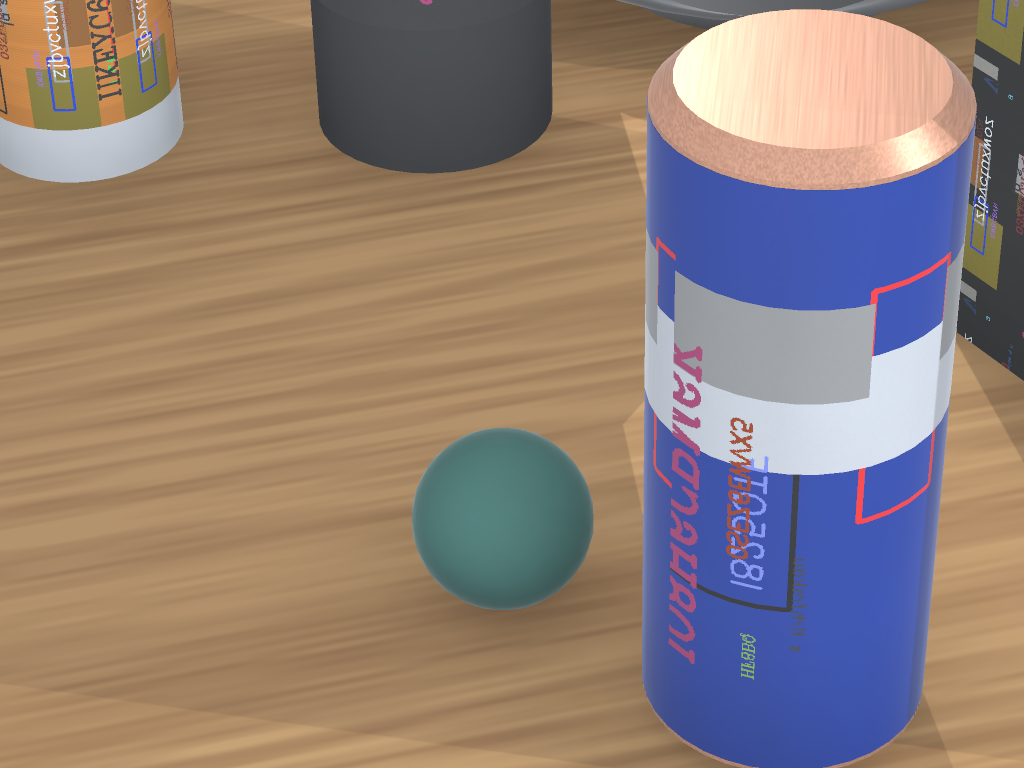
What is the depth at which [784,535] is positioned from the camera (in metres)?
0.454

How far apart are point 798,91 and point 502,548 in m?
0.122

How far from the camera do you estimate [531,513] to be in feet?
1.670

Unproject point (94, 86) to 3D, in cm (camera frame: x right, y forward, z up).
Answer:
(-10.1, 64.9, 7.2)

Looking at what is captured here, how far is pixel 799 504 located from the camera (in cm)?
45.0

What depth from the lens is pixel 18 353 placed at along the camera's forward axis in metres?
0.606

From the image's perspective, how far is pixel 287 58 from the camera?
712 millimetres

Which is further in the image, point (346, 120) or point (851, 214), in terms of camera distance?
point (346, 120)

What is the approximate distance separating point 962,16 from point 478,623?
0.902ft

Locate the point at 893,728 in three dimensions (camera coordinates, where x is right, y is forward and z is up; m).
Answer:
(0.070, 0.491, -0.063)

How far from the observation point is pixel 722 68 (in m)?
0.434

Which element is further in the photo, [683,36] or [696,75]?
[683,36]

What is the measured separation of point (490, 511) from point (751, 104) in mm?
116

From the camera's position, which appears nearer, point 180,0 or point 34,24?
point 34,24

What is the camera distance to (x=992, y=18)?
21.81 inches

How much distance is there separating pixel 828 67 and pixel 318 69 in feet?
0.846

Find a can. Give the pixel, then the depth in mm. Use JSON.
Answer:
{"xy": [798, 380], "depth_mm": 435}

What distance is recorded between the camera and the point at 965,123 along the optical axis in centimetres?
42.5
